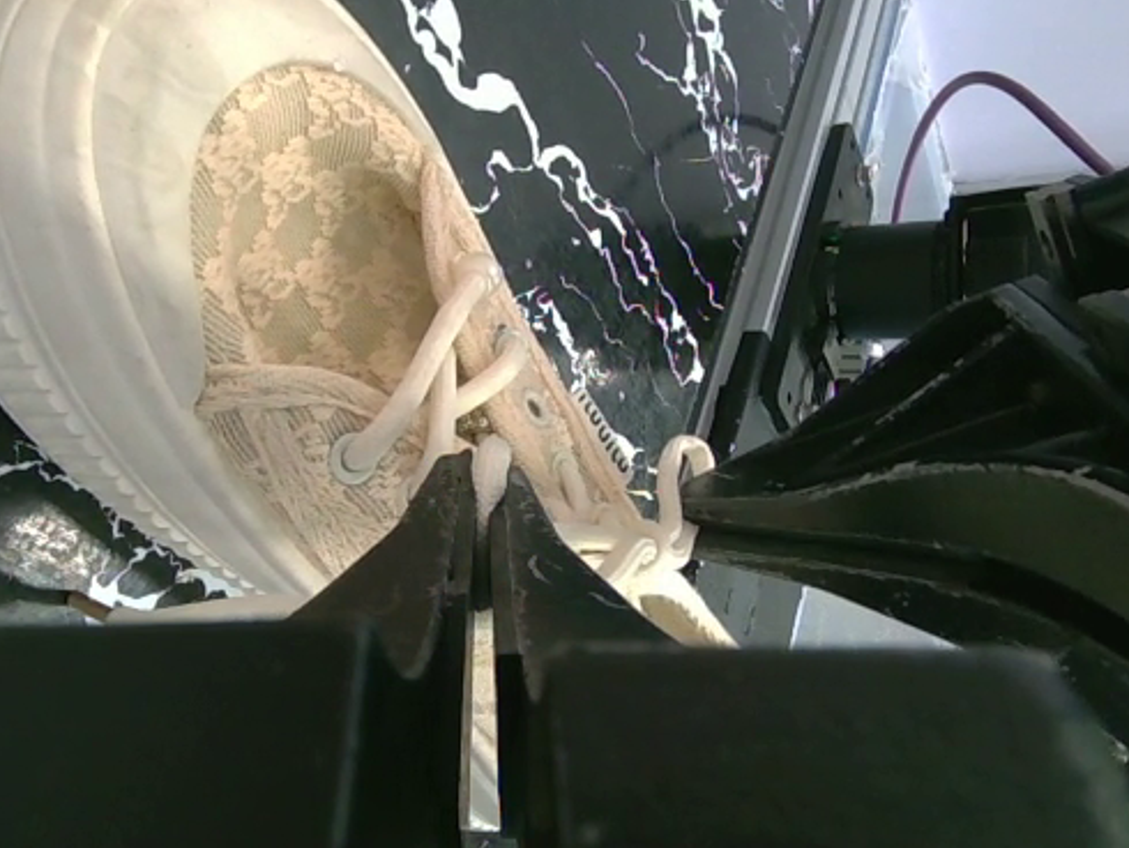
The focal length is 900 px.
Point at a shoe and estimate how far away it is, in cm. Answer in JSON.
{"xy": [192, 233], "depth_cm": 13.4}
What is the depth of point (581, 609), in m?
0.087
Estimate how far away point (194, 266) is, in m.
0.135
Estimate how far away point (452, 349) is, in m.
0.175
